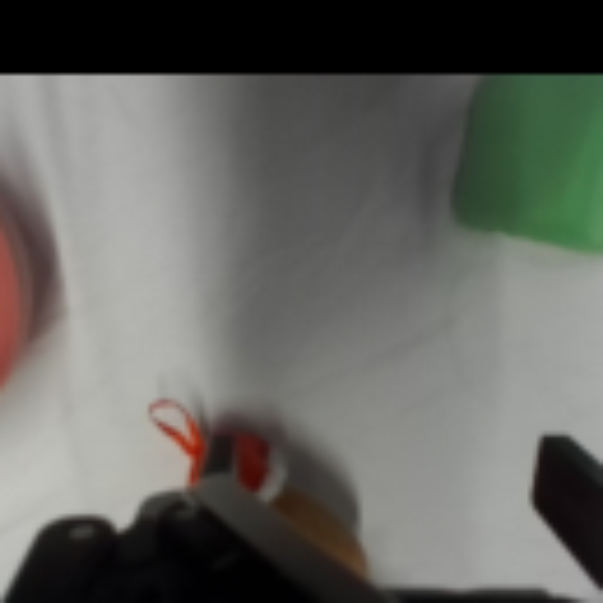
Query: Tell me how far into the scene the point at (313,373) sits, measured from the camera. (in inches) Tell me briefly.
Result: Depth: 12.9 inches.
Query: Say the depth of the point at (382,503). (in inches) Answer in a sentence.
Result: Its depth is about 13.4 inches.
Query: Find the depth of the point at (322,405). (in inches) Tell me briefly.
Result: Roughly 13.0 inches from the viewpoint.
Query: Estimate the true distance between the point at (322,405) and the point at (382,503). (in inches) Tell me briefly.
Result: Estimated: 3.0 inches.
Query: Depth estimate for the point at (447,313), please. (in inches) Tell me briefly.
Result: Maybe 12.9 inches.
Query: How far away does the point at (345,252) sit from the point where this was shot? (in inches) Tell me briefly.
Result: Roughly 12.6 inches.
Query: What's the straight distance from the point at (313,373) over to the point at (447,313)? (in inches) Answer in a sentence.
Result: It's about 3.3 inches.
